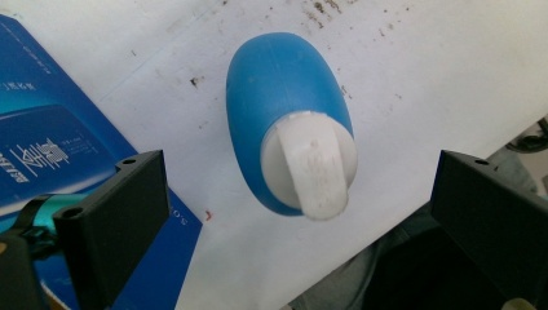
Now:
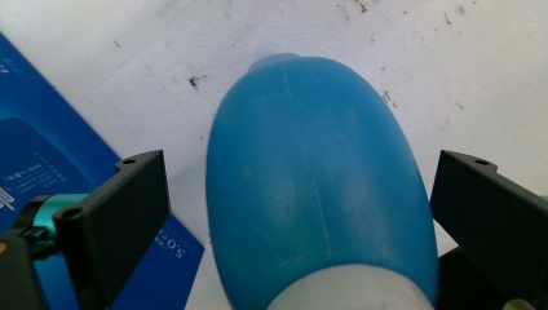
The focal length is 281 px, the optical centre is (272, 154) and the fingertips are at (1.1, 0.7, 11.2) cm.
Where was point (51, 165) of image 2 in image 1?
[87, 140]
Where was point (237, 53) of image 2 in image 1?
[228, 59]
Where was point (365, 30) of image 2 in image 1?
[323, 40]
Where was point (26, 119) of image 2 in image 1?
[66, 106]
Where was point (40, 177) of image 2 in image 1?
[81, 146]
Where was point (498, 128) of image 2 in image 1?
[428, 113]
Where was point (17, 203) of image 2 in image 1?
[70, 159]
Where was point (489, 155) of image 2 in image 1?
[424, 134]
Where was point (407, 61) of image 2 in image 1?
[356, 63]
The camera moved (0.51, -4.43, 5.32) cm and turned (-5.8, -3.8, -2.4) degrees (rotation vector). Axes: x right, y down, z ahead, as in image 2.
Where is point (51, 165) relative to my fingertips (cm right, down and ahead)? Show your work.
Match in image 1: (87, 140)
Lens distortion: small
Corrected for the turn = (87, 140) rotated by (5.8, 3.8, 2.4) degrees = (112, 105)
Disparity in x = 112 - 51 = 61 px
Pixels from centre = 112 - 272 = -160 px
Depth = (focal length * move right - pixels from centre * move ahead) / disparity = (281 * 0.51 - (-160) * 5.32) / 61 = (143.31 - (-851.2)) / 61 = 994.51 / 61 = 16.3 cm
Right of the camera ~ -13.0 cm
Down from the camera ~ 0.7 cm
Offset = (right, down, depth) - fingertips = (-13.0, 0.7, 16.3) - (1.1, 0.7, 11.2) = (-14.1, 0.0, 5.1) cm
Between the fingers? no
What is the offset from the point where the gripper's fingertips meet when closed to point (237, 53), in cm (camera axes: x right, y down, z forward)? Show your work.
Match in image 1: (228, 59)
Lens distortion: small
Corrected for the turn = (228, 59) rotated by (5.8, 3.8, 2.4) degrees = (250, 26)
Disparity in y = 26 - 53 = -27 px
Pixels from centre = 26 - 154 = -128 px
Depth = (focal length * move down - pixels from centre * move ahead) / disparity = (281 * (-4.43) - (-128) * 5.32) / (-27) = (-1244.83 - (-680.96)) / (-27) = -563.87 / (-27) = 20.9 cm
Right of the camera = (x - centre x) * depth / focal length = (237 - 272) * 20.9 / 281 = -2.6 cm
Down from the camera = (y - centre y) * depth / focal length = (53 - 154) * 20.9 / 281 = -7.5 cm
Offset = (right, down, depth) - fingertips = (-2.6, -7.5, 20.9) - (1.1, 0.7, 11.2) = (-3.7, -8.2, 9.7) cm
Between the fingers? no
